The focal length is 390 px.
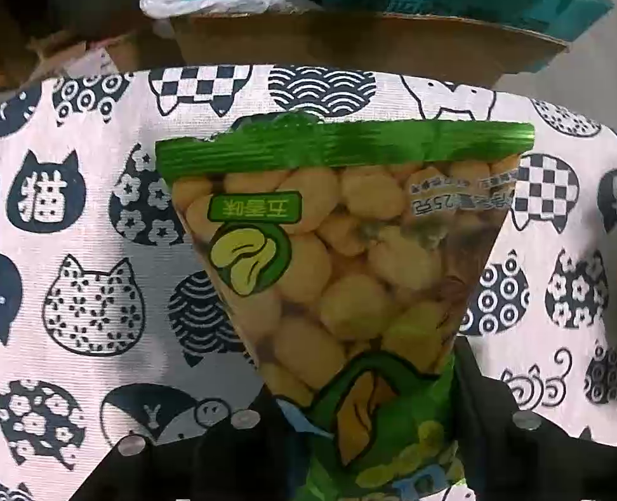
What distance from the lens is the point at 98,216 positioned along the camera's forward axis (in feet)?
0.429

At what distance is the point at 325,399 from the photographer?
0.267 ft

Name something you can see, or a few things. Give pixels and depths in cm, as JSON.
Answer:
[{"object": "green broad-bean packet", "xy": [347, 275], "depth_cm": 7.3}]

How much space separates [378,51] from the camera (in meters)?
0.275

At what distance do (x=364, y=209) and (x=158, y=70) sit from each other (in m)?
0.114

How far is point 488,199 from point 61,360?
146 mm

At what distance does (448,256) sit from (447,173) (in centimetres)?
1.6

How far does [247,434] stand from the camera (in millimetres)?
80

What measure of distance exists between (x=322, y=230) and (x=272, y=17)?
22.4cm

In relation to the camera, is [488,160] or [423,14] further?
[423,14]

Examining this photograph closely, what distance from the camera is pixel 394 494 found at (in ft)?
0.301

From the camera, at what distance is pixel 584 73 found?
63.5 centimetres

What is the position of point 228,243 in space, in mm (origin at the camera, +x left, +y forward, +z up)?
(15, 73, 1)

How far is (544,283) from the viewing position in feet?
0.473

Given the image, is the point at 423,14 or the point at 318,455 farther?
the point at 423,14

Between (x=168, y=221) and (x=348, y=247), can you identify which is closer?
(x=348, y=247)

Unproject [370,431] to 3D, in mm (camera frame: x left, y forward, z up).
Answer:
(-13, 84, -43)

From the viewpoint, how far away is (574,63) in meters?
0.638
